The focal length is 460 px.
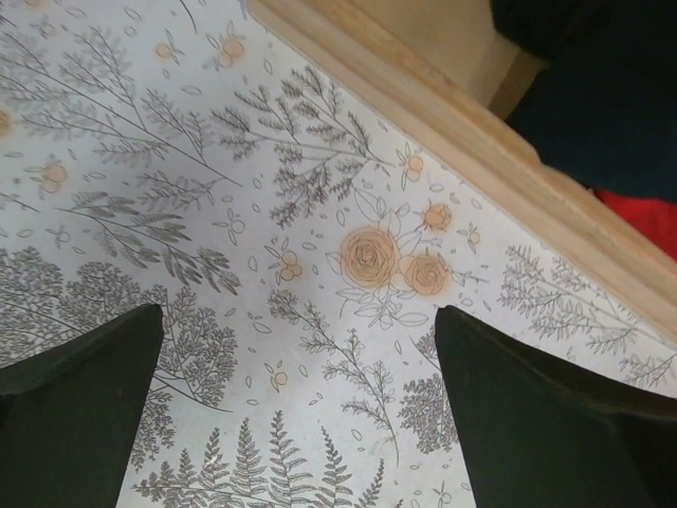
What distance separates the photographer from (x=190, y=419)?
25.2 centimetres

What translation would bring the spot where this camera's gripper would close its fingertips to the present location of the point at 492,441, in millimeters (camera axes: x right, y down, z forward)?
(49, 23, -41)

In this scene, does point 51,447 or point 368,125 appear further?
point 368,125

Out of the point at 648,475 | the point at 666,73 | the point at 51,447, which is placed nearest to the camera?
the point at 648,475

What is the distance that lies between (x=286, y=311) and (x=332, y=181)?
0.286 ft

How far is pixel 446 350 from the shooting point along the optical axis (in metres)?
0.141

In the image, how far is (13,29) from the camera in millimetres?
247

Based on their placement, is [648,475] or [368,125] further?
[368,125]

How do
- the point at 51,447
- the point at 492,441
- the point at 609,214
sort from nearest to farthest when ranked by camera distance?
the point at 51,447 → the point at 492,441 → the point at 609,214

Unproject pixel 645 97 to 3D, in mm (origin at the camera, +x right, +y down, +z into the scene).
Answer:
(163, -83, 253)

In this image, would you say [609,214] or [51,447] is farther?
[609,214]

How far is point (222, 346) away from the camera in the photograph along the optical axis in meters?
0.261

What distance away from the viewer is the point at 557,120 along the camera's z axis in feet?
0.881

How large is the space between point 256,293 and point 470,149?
0.156 meters

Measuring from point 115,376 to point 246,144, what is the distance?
0.636 ft

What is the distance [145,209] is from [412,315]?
0.578 ft

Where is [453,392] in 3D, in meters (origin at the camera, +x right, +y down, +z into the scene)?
(0.033, 0.040, 0.135)

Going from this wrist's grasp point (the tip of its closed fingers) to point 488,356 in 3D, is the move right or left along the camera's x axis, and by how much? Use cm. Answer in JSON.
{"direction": "right", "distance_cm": 4.9}

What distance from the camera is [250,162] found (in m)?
0.277

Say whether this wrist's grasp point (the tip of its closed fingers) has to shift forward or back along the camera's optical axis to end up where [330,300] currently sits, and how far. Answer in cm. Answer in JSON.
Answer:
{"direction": "forward", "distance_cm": 13.3}

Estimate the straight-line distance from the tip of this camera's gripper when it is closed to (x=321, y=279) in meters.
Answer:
0.133

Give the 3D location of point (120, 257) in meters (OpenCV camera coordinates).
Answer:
(-0.124, 0.002, 0.250)

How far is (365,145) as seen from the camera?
29.9cm

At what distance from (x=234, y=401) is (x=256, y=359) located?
2.7 cm

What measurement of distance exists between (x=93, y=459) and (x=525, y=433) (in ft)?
0.305

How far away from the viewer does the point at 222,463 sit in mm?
254

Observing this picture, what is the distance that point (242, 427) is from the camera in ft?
0.851
